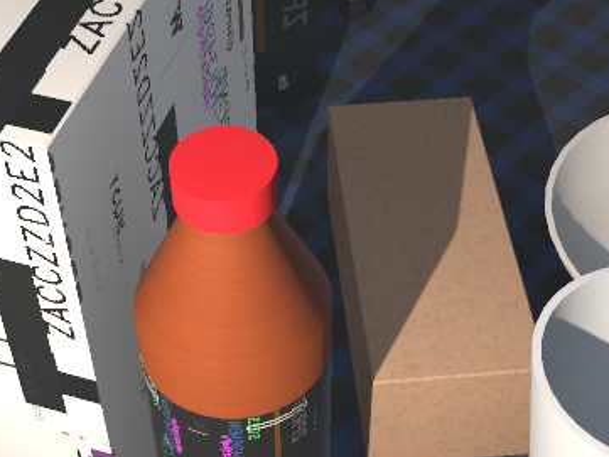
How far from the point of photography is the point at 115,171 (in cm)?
37.4

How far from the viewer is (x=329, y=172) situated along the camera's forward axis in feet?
1.903

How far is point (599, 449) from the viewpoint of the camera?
1.239 feet

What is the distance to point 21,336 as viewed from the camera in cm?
39.4

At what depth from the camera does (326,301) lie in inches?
14.93

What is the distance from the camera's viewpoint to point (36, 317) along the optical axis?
0.383 m

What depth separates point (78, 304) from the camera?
1.216 feet

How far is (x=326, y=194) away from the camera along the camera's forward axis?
0.604 m

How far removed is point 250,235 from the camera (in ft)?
1.136
